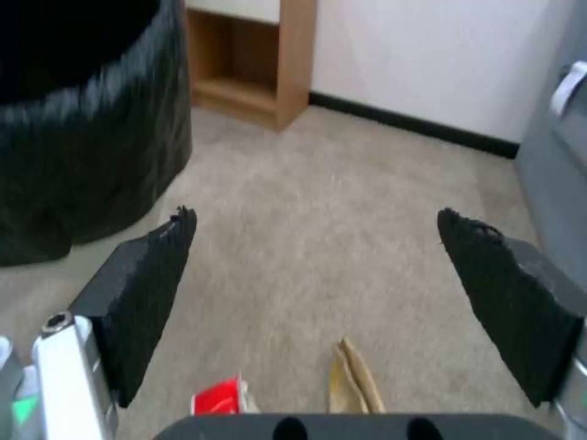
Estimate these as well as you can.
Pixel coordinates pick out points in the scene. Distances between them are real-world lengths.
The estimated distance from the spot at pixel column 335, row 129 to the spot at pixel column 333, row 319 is 75 cm.
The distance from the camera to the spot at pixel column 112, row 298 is 7 cm.
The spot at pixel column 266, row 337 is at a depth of 50 cm.
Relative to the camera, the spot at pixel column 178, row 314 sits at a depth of 51 cm.
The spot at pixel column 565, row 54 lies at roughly 90 cm from the camera.
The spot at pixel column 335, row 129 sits 116 cm from the camera.
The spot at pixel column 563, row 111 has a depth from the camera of 73 cm.
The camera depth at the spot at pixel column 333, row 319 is 54 cm.
